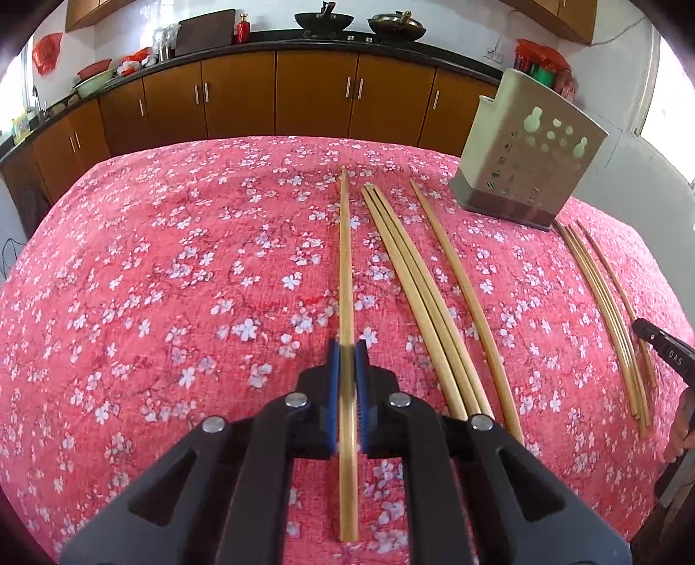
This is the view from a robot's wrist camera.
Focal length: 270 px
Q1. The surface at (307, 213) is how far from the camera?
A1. 195 mm

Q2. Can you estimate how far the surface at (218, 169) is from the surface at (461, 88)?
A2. 1373 mm

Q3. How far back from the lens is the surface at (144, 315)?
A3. 125 mm

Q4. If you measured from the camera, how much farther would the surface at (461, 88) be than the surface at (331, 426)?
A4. 933 mm

